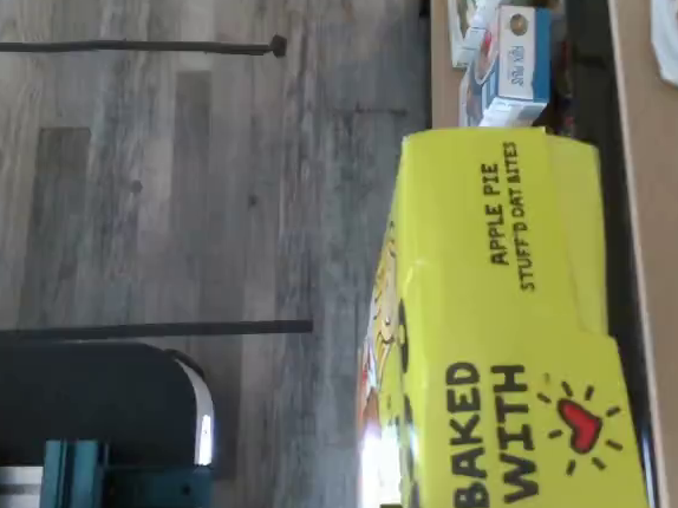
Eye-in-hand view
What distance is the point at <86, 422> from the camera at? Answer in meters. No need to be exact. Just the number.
0.67

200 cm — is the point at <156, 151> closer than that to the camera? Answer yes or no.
Yes

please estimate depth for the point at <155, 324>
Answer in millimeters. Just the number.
1047

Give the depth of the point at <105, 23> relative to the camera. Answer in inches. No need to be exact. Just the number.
47

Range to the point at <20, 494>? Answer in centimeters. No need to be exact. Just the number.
65

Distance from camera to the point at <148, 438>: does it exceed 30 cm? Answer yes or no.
Yes

